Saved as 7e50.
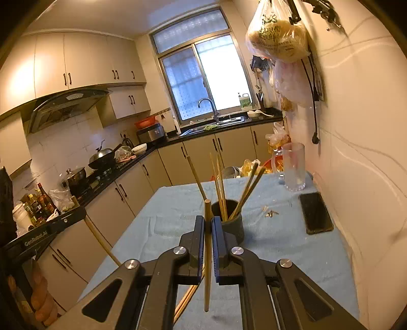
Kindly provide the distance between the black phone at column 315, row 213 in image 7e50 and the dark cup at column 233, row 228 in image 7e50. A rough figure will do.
24 cm
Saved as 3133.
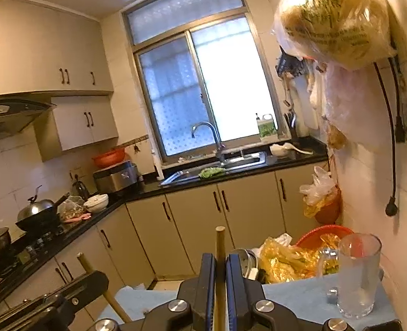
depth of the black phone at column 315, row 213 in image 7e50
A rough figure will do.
35 cm
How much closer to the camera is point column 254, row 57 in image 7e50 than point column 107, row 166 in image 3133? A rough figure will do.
94 cm
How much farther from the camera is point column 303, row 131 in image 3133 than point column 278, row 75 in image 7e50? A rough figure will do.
117 cm
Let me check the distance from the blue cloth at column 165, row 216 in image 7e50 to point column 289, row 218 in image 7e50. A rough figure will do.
43 cm
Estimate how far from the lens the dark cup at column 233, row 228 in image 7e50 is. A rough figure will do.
34 cm
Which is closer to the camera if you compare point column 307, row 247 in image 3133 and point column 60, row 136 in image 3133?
point column 307, row 247 in image 3133
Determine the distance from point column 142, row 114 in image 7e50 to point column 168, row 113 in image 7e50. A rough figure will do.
46 cm
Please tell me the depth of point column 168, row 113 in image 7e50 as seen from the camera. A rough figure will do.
208 cm
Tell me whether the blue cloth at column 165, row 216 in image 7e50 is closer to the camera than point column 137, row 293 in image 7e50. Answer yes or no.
no
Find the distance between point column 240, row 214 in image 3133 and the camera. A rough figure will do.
147 cm
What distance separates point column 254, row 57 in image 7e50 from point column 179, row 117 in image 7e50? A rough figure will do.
145 cm
